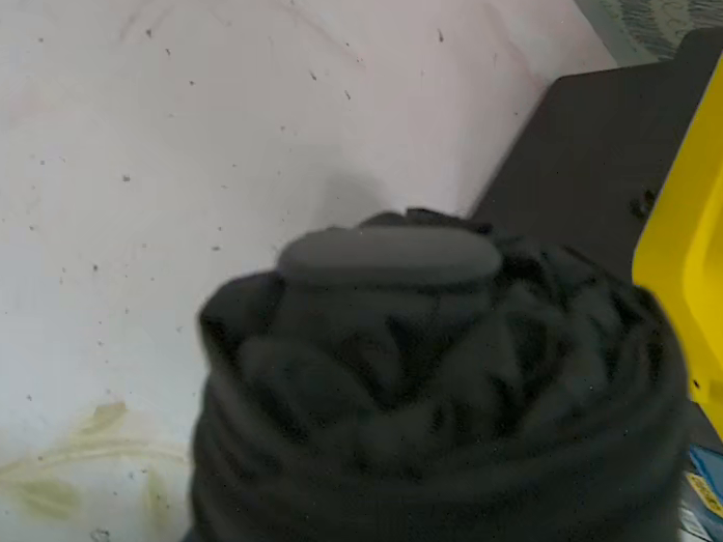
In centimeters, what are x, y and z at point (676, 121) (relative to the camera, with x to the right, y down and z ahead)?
(16.2, -7.2, 33.8)

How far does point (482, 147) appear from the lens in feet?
1.401

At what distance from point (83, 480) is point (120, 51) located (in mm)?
163

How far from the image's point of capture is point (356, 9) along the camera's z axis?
35.9 cm

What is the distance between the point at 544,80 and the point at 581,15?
6.6 cm

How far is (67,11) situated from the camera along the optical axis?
10.98 inches

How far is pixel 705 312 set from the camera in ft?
0.980

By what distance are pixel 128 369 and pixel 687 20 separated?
43.7 cm

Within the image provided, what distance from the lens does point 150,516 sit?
1.093 feet

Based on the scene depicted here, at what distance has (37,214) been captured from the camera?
11.27 inches

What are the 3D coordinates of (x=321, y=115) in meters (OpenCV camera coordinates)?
(-0.020, -0.076, 0.355)

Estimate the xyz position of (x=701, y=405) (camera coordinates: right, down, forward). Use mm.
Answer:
(171, 61, 353)

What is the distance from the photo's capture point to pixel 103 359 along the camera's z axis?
0.310m

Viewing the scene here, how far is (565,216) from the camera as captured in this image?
1.174 feet

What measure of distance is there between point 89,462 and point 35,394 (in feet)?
0.118

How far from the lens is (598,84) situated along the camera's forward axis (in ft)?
1.372
